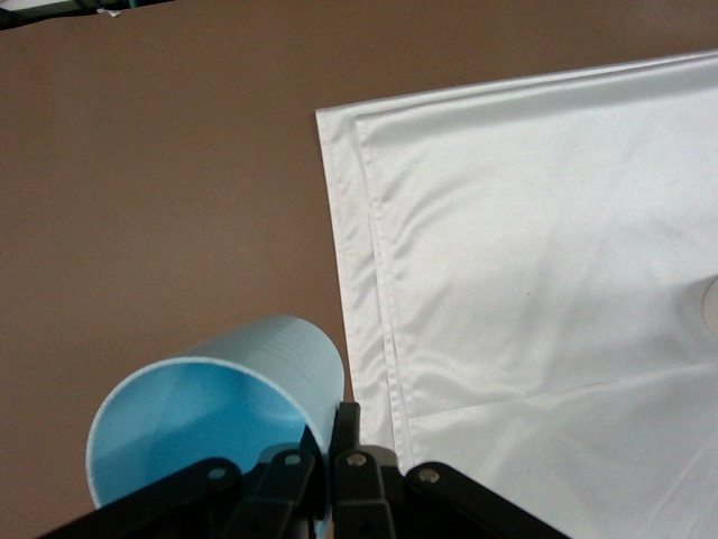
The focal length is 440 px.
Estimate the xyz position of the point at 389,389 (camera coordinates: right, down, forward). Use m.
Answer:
(0.032, 0.136, 0.515)

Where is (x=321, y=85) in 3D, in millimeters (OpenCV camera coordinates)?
(-47, -216, 497)

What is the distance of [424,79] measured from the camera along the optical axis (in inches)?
19.41

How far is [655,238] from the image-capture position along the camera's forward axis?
49.6 cm

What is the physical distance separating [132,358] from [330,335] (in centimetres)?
24.2

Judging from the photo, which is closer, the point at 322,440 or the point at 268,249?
the point at 322,440

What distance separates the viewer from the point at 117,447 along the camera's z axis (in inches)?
5.47

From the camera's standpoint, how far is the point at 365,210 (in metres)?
0.504

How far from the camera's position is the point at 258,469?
12.1 centimetres

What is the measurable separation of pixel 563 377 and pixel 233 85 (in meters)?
0.513

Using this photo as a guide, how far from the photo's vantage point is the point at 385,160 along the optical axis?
0.499 metres

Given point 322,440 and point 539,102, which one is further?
point 539,102

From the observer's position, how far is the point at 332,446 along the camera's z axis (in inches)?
5.15

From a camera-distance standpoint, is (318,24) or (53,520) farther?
(53,520)

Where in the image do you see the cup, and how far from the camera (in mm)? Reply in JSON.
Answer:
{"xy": [213, 432], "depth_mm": 188}

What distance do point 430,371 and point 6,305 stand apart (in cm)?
51.7

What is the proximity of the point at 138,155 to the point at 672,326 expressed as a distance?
0.655 meters

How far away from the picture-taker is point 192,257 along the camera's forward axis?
1.684ft
